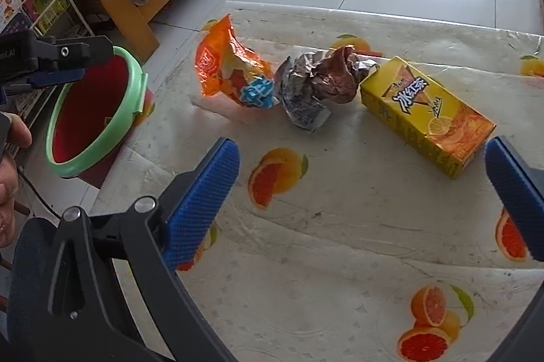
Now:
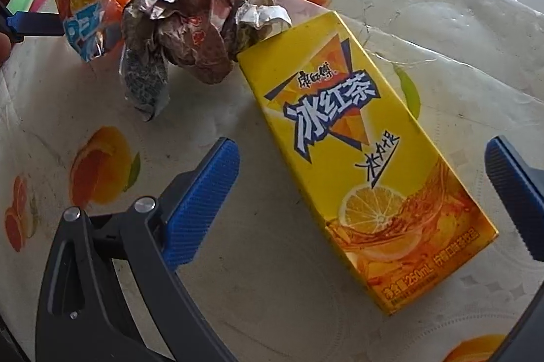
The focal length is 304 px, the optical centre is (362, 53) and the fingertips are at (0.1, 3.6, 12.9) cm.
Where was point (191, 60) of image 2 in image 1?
[336, 92]
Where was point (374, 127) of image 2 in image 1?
[430, 95]
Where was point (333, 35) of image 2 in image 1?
[400, 65]
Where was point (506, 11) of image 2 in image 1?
[479, 34]
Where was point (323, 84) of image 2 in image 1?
[404, 85]
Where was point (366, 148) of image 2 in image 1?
[430, 104]
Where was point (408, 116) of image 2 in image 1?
[444, 90]
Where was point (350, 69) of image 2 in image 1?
[413, 77]
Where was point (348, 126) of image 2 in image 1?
[420, 97]
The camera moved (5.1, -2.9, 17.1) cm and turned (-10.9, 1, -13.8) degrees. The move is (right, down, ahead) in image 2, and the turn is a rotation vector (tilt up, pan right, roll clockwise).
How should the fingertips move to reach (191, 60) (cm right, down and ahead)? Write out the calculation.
Same point in image 1: (336, 92)
Lens distortion: too large to triangulate
Depth ~ 13.4 cm
Right of the camera ~ -8.5 cm
Down from the camera ~ 0.3 cm
From the fingertips = (right, down, depth) - fingertips = (-8.5, 0.3, 13.4) - (0.1, 3.6, 12.9) = (-8.6, -3.3, 0.5) cm
Between the fingers? no
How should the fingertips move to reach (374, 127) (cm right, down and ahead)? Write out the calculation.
Same point in image 1: (430, 95)
Lens distortion: small
Without the rotation = (430, 95) rotated by (10.9, -1, 13.8) degrees = (419, 52)
Parallax in y = 52 - 127 = -75 px
Pixels from centre = 52 - 53 = -1 px
Depth = (focal length * move down - pixels from centre * move ahead) / parallax = (304 * (-2.9) - (-1) * 17.1) / (-75) = (-881.6 - (-17.1)) / (-75) = -864.5 / (-75) = 11.5 cm
Right of the camera = (x - centre x) * depth / focal length = (374 - 362) * 11.5 / 304 = 0.5 cm
Down from the camera = (y - centre y) * depth / focal length = (127 - 53) * 11.5 / 304 = 2.8 cm
From the fingertips = (right, down, depth) - fingertips = (0.5, 2.8, 11.5) - (0.1, 3.6, 12.9) = (0.4, -0.8, -1.4) cm
Between the fingers? maybe
